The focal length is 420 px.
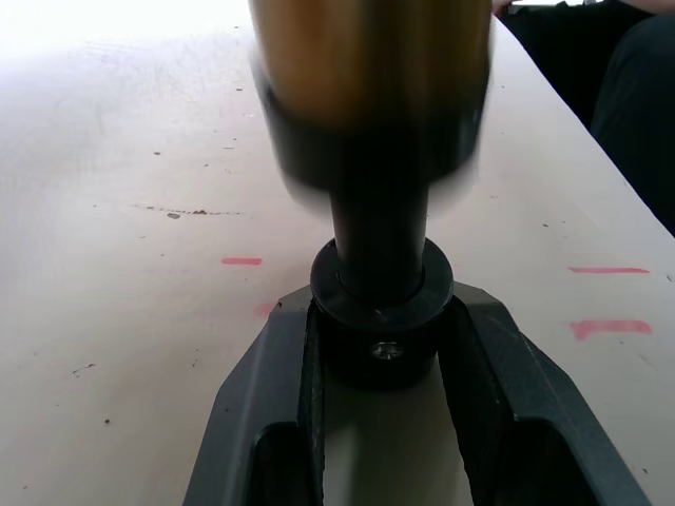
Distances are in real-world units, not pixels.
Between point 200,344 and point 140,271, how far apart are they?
0.114 ft

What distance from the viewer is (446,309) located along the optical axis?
0.083 metres

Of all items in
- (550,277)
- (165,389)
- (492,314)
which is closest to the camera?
(492,314)

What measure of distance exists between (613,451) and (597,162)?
0.486 feet

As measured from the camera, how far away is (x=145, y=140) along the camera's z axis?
0.176 metres

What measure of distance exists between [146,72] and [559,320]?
9.30 inches

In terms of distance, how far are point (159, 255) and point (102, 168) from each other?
6.3 centimetres

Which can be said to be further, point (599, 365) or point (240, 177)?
point (240, 177)

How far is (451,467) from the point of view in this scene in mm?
81

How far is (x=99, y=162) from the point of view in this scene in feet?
0.538

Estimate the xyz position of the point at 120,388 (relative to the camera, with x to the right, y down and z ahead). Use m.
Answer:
(-0.050, 0.031, 0.095)

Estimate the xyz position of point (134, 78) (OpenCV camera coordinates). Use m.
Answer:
(-0.110, -0.097, 0.222)

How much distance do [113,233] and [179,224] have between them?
0.021 metres

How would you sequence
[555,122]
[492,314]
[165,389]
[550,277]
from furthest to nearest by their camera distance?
[555,122]
[550,277]
[165,389]
[492,314]

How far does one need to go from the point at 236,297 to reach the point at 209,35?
226mm

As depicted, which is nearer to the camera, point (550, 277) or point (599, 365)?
point (599, 365)

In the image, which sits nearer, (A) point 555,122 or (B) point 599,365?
(B) point 599,365

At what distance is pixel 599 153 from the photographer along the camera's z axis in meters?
0.173

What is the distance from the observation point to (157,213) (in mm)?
141

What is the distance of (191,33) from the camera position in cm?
27.0

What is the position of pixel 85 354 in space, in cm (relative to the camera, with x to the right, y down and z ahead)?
(-6.3, 2.5, 10.2)

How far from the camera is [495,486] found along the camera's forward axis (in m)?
0.064

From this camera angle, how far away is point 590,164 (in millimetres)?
168
